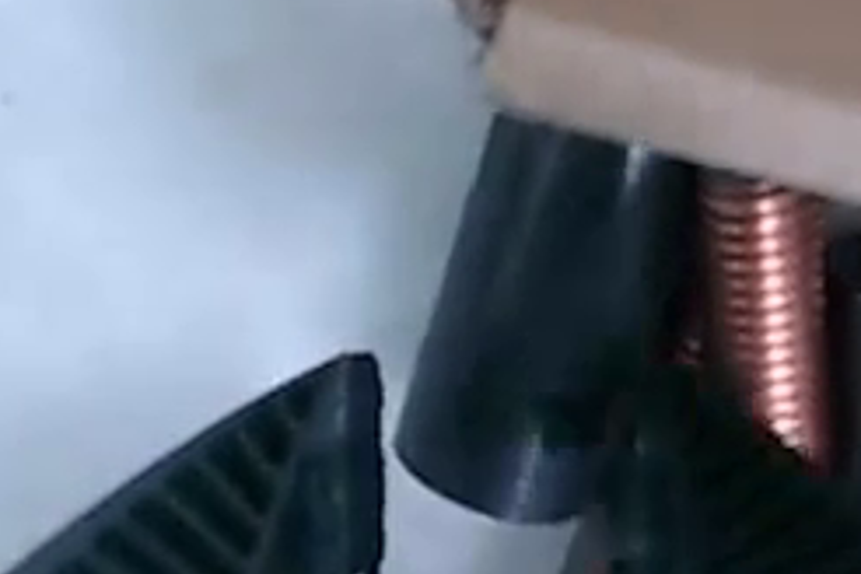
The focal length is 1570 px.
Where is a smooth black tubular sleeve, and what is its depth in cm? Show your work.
Pixel: (561, 288)
Edges: (444, 294), (644, 356)
Size in the image = sqrt((644 - 444)^2 + (356 - 294)^2) = 209 px
Actual size ≈ 1.8 cm
Distance from the camera = focal length * actual size / size in the image = 1570 * 1.8 / 209 = 13.5 cm
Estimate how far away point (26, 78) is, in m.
0.150
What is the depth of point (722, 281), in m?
0.132
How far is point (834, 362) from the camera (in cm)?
13.4
